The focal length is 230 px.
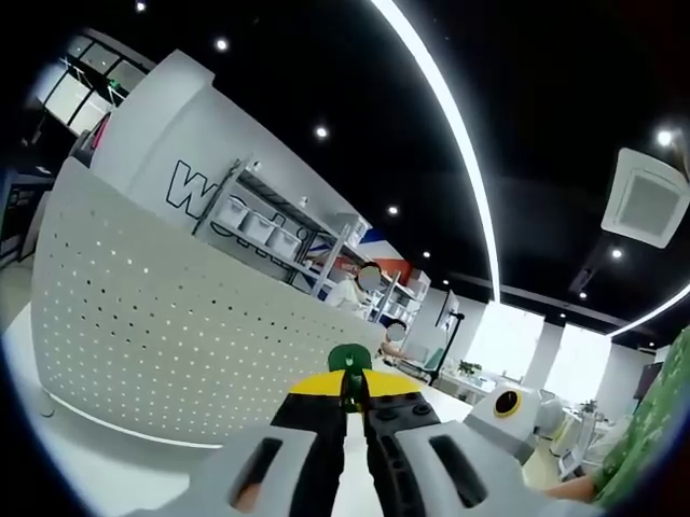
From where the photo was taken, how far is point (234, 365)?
29.4 centimetres

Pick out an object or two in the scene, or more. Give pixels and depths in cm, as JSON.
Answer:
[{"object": "long white light strip", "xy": [460, 137], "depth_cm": 139.4}, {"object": "white perforated panel", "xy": [162, 334], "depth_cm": 21.1}]

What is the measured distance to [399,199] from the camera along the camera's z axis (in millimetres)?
3435

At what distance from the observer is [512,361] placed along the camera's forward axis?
4158mm

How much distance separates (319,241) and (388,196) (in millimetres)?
1294

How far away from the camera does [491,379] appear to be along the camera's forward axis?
4208 millimetres

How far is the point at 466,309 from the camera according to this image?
5.585 m

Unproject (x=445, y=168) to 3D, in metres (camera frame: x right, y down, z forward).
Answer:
(1.155, -1.160, 2.430)

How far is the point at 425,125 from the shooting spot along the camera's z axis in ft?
6.505

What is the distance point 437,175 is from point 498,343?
4.536 meters

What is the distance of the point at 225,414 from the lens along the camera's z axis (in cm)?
28.9

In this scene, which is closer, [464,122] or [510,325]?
[464,122]

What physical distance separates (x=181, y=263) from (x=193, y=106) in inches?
108.40

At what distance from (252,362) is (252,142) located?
2763 mm

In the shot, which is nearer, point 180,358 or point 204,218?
point 180,358

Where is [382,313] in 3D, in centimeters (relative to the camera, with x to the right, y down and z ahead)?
(55.3, 87.9, 392.4)

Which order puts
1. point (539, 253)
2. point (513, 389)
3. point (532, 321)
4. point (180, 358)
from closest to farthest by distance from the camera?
point (513, 389) < point (180, 358) < point (539, 253) < point (532, 321)

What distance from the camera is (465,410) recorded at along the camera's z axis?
3.994 feet
